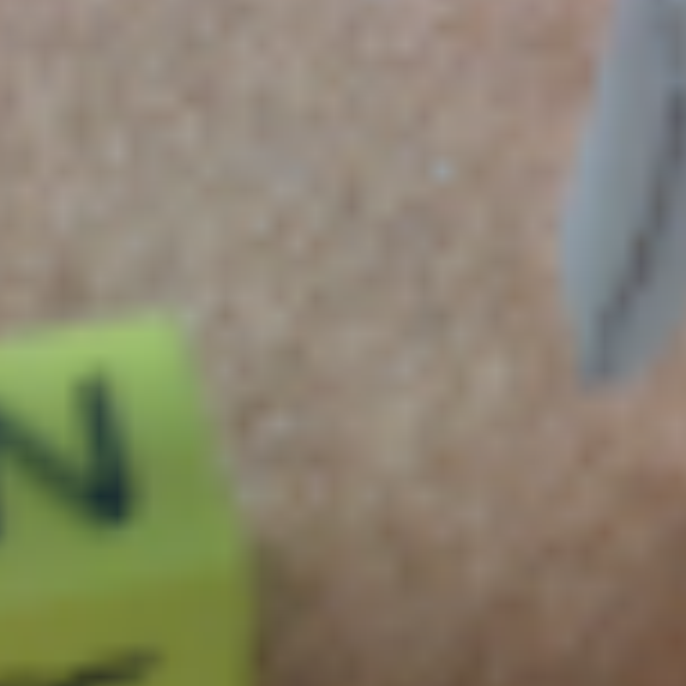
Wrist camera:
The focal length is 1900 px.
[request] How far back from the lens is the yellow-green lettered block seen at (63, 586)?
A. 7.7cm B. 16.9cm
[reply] B.
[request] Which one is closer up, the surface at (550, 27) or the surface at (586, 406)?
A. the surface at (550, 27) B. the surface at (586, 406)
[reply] B.
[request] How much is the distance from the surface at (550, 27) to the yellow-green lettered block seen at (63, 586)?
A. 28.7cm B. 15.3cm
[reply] B.
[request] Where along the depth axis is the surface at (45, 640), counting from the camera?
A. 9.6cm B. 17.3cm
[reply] B.
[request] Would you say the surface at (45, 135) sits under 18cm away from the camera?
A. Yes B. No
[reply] B.
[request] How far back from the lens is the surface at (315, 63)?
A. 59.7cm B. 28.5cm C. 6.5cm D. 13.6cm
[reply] B.
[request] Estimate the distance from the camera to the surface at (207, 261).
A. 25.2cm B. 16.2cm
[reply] A.
